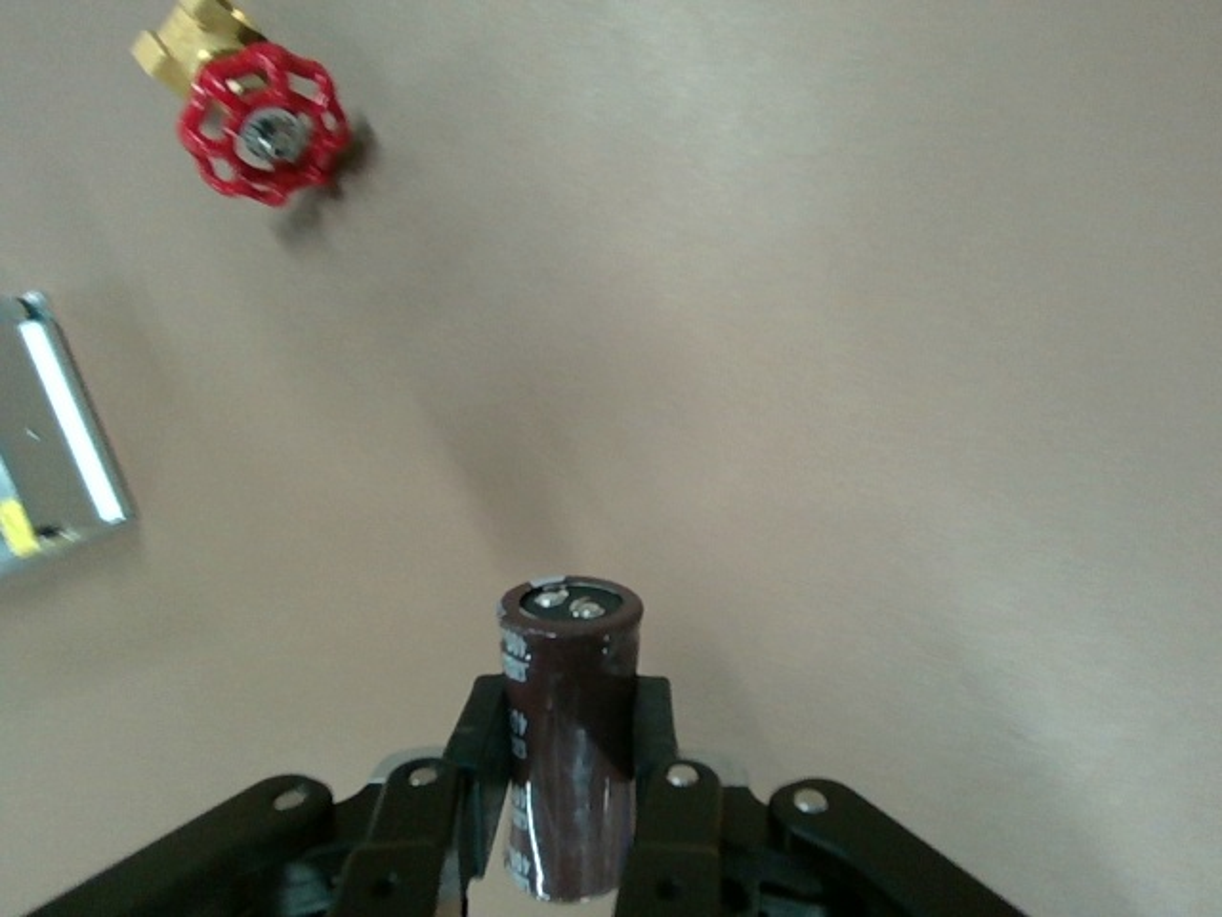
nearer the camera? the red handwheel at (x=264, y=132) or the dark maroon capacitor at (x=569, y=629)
The dark maroon capacitor.
